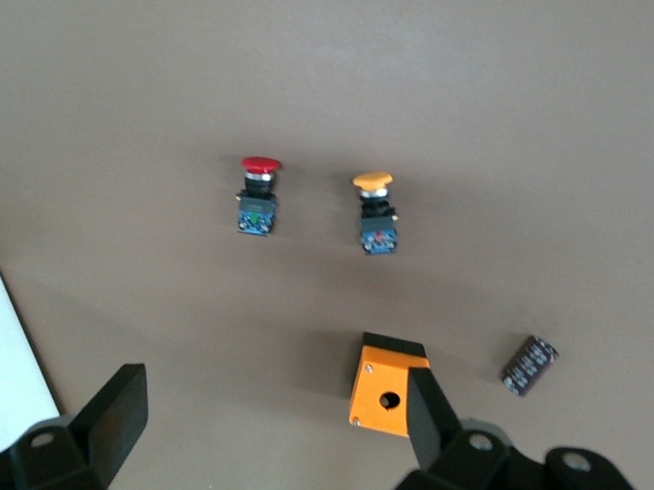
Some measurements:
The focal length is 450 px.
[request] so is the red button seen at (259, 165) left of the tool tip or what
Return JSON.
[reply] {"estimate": true}
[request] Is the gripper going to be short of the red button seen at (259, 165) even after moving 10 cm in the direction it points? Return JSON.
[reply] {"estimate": true}
